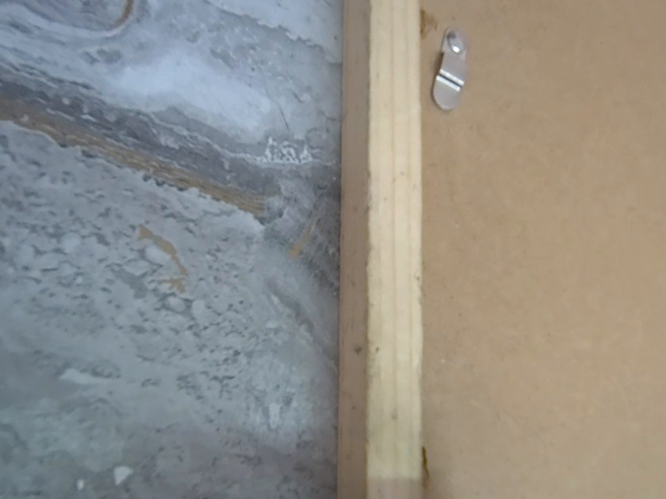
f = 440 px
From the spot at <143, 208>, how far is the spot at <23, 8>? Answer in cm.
About 4.7 cm, straight-line.

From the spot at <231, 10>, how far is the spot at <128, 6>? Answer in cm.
About 2.4 cm, straight-line.

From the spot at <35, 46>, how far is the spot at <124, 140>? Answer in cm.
About 2.5 cm, straight-line.

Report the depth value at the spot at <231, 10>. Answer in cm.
About 12.3 cm.

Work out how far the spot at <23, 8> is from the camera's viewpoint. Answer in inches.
Roughly 4.3 in.

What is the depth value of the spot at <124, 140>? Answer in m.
The depth is 0.110 m.

